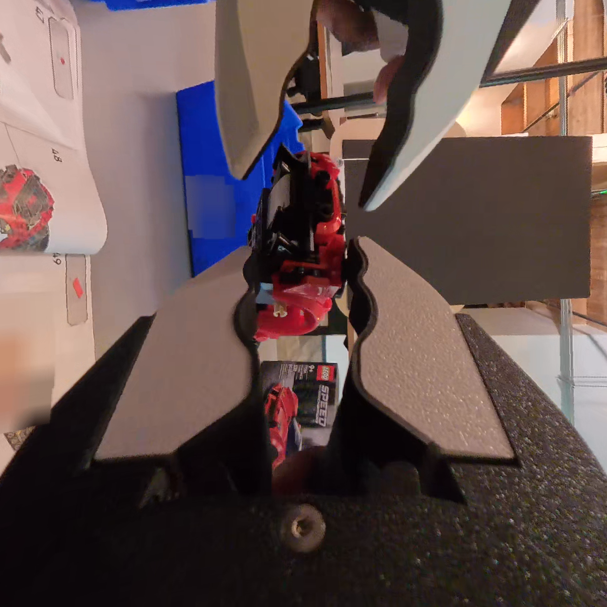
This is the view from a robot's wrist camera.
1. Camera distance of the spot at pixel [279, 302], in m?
0.133
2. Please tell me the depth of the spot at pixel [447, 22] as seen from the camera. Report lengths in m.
0.100
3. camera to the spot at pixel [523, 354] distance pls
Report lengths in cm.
452.0
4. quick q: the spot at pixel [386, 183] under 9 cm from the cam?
No.
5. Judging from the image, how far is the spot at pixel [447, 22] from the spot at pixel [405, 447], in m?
0.116
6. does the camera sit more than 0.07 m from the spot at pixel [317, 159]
Yes.
